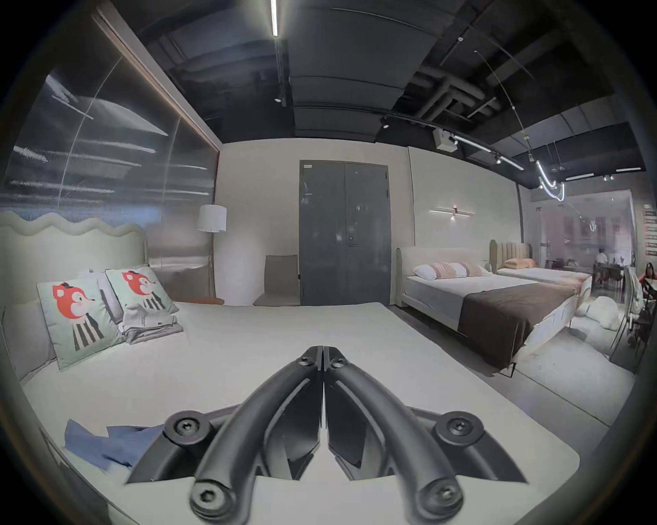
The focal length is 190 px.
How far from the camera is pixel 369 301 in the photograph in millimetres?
3027

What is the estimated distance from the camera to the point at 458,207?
305.5 cm

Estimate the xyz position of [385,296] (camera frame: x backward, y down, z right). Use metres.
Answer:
(-3.051, 0.537, 0.931)

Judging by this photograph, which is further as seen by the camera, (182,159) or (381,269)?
(381,269)

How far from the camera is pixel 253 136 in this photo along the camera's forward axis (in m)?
2.643

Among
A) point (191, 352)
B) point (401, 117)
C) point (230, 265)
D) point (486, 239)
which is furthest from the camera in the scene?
point (486, 239)

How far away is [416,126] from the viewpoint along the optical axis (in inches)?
115.01

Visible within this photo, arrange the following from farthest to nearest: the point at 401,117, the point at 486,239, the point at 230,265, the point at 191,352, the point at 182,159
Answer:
the point at 486,239 → the point at 230,265 → the point at 401,117 → the point at 182,159 → the point at 191,352

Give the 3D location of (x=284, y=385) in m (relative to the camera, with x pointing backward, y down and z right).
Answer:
(-0.070, 0.051, -0.019)

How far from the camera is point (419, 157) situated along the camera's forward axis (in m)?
2.923

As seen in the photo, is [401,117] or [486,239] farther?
[486,239]

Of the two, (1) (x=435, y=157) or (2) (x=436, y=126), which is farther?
(1) (x=435, y=157)

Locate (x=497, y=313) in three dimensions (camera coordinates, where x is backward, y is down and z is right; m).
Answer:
(-1.056, 0.373, 1.258)

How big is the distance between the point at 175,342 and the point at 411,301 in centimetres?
267.2

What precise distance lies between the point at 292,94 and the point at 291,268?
6.945ft

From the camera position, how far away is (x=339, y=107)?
1982 mm

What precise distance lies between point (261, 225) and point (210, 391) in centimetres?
260.4

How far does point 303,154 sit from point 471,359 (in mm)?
3344

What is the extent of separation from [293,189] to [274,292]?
1610 millimetres

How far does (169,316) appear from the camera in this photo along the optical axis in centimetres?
84.1

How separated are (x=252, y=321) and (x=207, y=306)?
500mm

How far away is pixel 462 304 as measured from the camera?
4.961ft

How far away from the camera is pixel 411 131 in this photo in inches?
114.86
